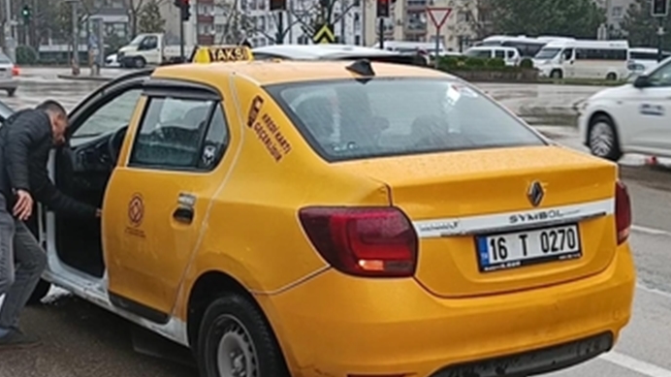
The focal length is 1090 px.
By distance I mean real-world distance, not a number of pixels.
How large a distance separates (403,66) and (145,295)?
177 centimetres

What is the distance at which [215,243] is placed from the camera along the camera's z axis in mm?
4690

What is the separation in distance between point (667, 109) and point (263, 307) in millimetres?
10144

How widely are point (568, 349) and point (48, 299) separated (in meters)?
3.90

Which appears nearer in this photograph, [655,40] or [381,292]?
[381,292]

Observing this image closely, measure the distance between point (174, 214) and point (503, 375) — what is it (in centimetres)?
167

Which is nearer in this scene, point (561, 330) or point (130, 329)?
point (561, 330)

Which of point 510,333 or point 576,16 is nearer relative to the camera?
point 510,333

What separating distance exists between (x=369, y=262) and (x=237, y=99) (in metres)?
1.26

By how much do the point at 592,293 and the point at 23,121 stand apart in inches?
119

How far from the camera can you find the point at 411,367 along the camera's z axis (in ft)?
13.6

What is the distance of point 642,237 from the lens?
9.79 m

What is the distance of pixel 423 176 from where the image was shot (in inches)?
168

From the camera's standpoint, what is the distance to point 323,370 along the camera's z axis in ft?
13.8

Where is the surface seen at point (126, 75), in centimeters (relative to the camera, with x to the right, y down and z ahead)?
(-122, -66, 633)

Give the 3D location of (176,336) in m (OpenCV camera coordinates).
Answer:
(-0.75, 0.71, 5.15)

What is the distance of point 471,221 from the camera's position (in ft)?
14.0

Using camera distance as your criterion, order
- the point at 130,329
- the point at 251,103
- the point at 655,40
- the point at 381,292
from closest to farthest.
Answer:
1. the point at 381,292
2. the point at 251,103
3. the point at 130,329
4. the point at 655,40

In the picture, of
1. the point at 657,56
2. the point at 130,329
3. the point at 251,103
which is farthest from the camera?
the point at 657,56

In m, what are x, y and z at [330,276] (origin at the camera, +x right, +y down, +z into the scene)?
(-0.02, 0.33, 4.13)

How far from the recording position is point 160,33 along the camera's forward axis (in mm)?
74524

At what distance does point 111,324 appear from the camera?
6.61 metres

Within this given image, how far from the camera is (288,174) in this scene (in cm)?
449
